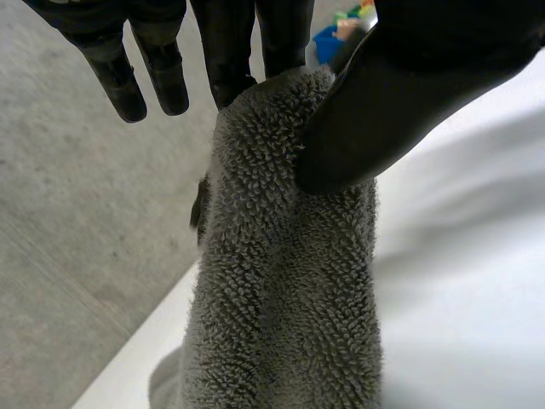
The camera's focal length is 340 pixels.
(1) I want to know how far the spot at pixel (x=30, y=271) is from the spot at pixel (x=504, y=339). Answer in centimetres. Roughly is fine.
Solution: Roughly 76cm in a straight line.
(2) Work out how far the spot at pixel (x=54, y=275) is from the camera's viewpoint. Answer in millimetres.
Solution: The camera is 650mm from the spot at pixel (x=54, y=275).
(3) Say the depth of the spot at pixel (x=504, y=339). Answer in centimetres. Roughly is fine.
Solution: Depth: 35cm.
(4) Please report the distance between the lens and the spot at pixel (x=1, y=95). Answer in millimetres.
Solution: The camera is 657mm from the spot at pixel (x=1, y=95).
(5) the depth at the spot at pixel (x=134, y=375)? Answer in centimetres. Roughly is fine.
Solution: Approximately 58cm.
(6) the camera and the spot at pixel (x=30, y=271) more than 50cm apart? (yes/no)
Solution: yes
